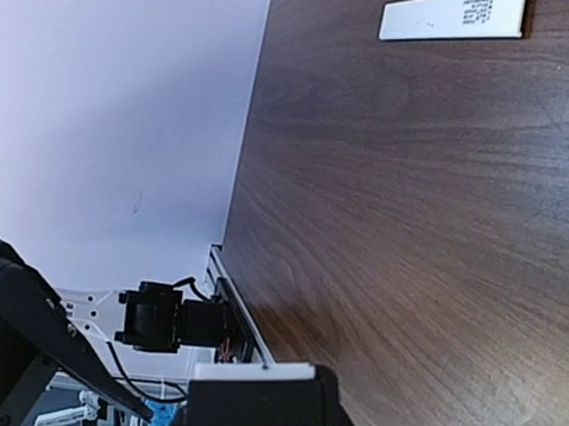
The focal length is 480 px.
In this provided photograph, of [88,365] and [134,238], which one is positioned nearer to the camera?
[88,365]

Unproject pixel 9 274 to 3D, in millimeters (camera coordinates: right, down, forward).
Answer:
(-110, 27, 168)

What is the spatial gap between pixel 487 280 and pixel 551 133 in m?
0.08

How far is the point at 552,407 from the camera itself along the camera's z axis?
165mm

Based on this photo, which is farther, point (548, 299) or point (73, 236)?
point (73, 236)

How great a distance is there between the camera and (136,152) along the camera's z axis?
2.385ft

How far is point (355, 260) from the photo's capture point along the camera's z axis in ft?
1.13

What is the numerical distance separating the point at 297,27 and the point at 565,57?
16.01 inches

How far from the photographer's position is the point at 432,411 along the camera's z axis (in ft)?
0.78

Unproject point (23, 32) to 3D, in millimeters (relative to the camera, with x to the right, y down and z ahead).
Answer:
(-410, -279, 627)

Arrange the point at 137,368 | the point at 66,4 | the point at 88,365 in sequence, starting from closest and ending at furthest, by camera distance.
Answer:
the point at 88,365 → the point at 66,4 → the point at 137,368

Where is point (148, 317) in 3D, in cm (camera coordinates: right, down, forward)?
(-16.1, 12.8, 54.7)

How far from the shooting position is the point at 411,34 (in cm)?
30.0

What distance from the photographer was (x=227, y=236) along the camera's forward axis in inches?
28.69

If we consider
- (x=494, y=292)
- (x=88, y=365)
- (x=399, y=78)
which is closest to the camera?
(x=88, y=365)

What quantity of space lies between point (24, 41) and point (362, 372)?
0.68 meters

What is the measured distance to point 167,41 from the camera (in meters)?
0.70

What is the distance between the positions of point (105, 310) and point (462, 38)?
0.47 metres

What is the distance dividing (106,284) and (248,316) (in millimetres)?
330

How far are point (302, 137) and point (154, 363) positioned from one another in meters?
0.57

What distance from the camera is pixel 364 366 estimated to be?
12.17 inches

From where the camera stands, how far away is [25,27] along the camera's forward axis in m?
0.63
